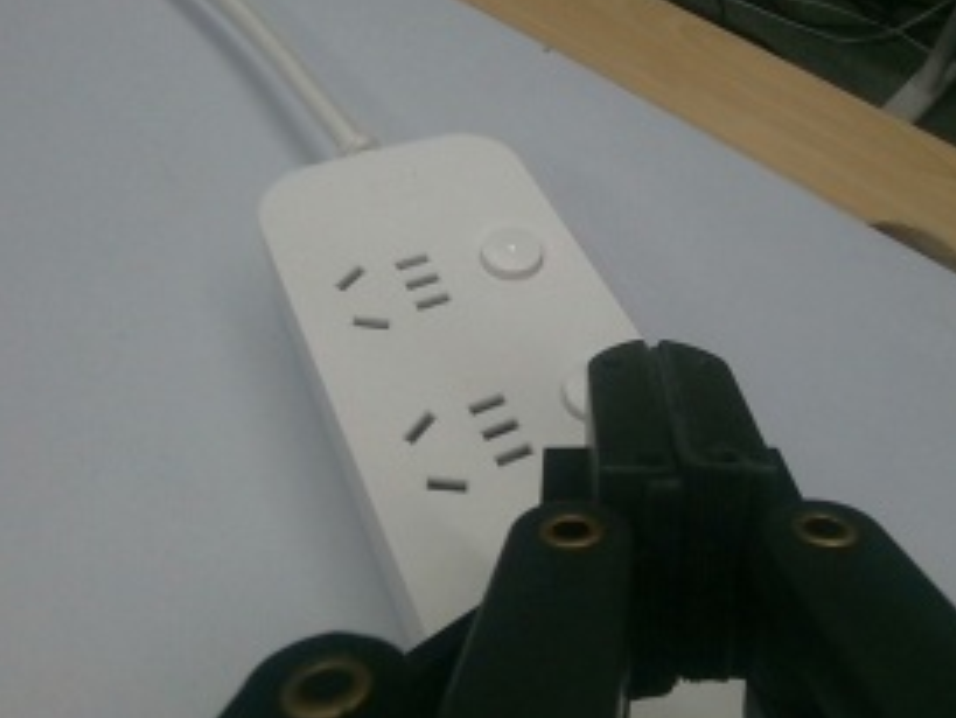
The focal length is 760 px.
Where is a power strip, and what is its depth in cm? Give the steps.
Location: (425, 359)
Endpoints: (335, 413), (617, 308)
Size in pixels = sqrt((617 - 335)^2 + (413 - 308)^2) = 301 px
True size: about 6.5 cm
Distance from the camera = focal length * true size / size in pixels = 760 * 6.5 / 301 = 16.4 cm
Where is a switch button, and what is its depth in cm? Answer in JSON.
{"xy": [509, 253], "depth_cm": 17.5}
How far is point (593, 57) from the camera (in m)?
0.307
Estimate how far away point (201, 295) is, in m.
0.198
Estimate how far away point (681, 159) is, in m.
0.253
